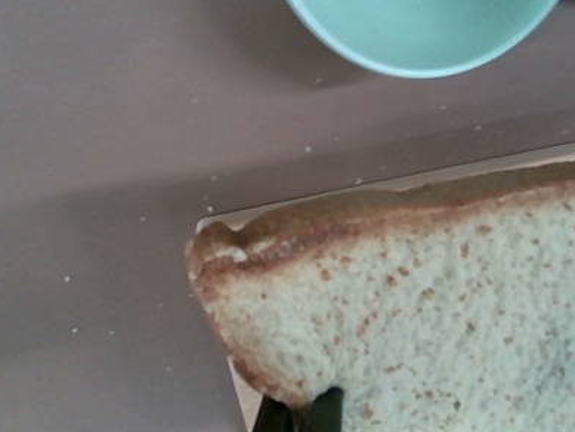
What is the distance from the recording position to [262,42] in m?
0.249

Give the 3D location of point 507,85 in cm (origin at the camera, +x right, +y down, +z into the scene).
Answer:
(10.8, -6.4, 27.1)

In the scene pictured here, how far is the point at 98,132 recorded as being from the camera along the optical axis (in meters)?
0.257

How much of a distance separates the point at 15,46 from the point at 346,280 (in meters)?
0.174

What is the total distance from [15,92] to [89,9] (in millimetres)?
46

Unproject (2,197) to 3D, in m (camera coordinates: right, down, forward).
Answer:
(-0.125, -0.008, 0.263)

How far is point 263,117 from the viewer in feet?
0.863

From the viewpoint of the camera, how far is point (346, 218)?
15.0 cm

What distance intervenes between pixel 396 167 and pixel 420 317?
5.28 inches

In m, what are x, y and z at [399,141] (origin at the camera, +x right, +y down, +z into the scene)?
(0.055, -0.037, 0.276)

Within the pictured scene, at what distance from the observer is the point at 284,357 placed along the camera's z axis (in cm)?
14.6

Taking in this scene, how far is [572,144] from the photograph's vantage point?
28.6 centimetres

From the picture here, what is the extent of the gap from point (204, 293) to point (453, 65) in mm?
129

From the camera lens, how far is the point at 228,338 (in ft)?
0.469

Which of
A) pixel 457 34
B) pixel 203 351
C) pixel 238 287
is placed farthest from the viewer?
pixel 203 351

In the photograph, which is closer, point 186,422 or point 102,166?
point 102,166

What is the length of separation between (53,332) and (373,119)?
0.189 m

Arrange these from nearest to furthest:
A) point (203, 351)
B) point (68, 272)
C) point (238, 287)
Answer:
point (238, 287) < point (68, 272) < point (203, 351)

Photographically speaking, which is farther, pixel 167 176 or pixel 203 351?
pixel 203 351

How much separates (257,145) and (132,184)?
0.195 feet

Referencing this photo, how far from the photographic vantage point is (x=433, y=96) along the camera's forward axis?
26.9 cm

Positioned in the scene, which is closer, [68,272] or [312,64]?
[312,64]

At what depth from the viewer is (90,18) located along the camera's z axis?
0.779ft
